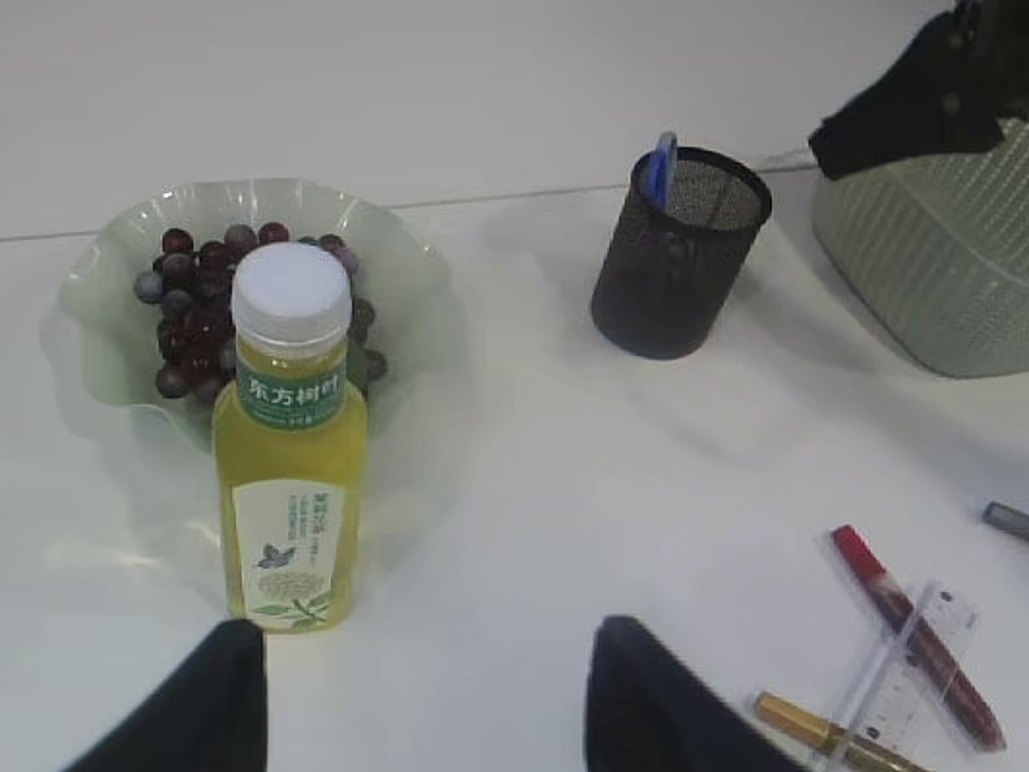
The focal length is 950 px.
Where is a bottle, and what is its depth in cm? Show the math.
Pixel: (291, 416)
Opposite edges: (213, 438), (364, 438)
Span in pixels = 364 - 213 = 151 px
Real span ≈ 5.8 cm
Depth = focal length · real span / span in pixels = 950 · 5.8 / 151 = 36.5 cm
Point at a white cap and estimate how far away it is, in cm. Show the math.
Pixel: (291, 289)
Opposite edges: (233, 299), (351, 299)
Span in pixels = 351 - 233 = 118 px
Real span ≈ 4.0 cm
Depth = focal length · real span / span in pixels = 950 · 4.0 / 118 = 32.2 cm
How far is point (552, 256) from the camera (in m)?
0.667
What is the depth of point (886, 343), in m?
0.642
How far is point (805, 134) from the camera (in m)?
0.801
